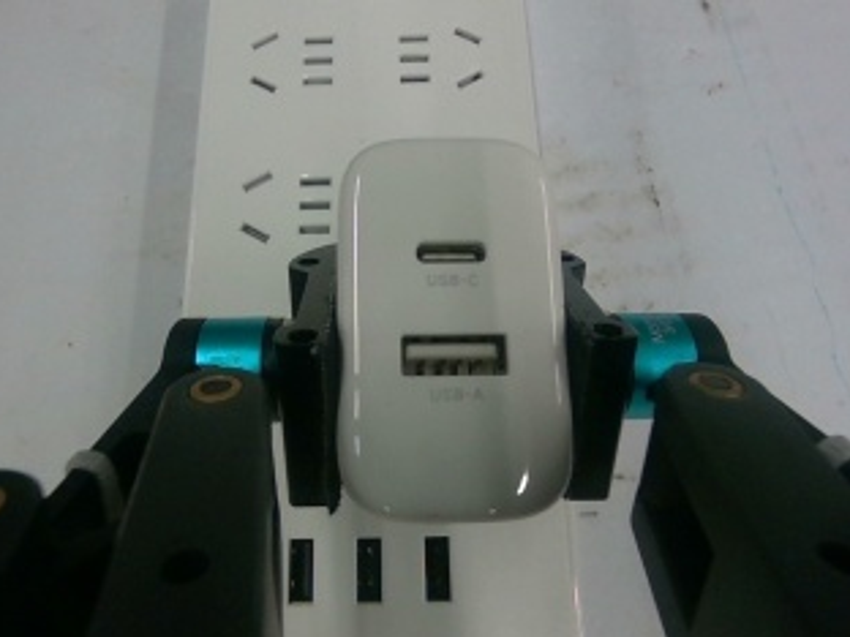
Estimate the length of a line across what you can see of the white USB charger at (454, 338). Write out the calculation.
True span ≈ 6.2 cm
Endpoints: (454, 140), (454, 521)
Apparent span = 521 − 140 = 381 px
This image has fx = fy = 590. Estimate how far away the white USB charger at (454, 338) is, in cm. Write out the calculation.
Distance = focal length × true span / apparent span = 590 × 6.2 / 381 = 9.6 cm
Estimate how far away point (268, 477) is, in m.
0.062
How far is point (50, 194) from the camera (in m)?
0.179
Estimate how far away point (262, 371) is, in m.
0.089
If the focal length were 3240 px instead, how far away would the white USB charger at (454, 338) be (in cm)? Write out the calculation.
Distance = focal length × true span / apparent span = 3240 × 6.2 / 381 = 52.7 cm
